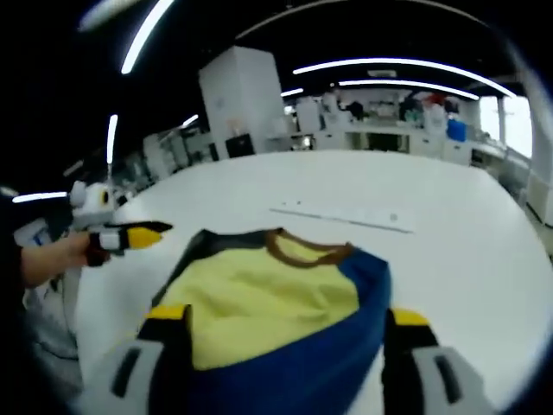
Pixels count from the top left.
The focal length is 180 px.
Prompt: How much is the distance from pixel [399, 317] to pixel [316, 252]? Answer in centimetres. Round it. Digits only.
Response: 19

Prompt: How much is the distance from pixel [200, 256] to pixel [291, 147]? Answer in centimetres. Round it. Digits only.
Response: 306

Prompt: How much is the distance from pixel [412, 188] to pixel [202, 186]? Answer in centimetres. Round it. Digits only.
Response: 80

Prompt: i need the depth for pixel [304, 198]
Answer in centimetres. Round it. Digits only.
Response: 42

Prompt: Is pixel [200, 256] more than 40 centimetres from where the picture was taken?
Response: no

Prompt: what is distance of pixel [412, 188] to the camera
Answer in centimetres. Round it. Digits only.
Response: 37

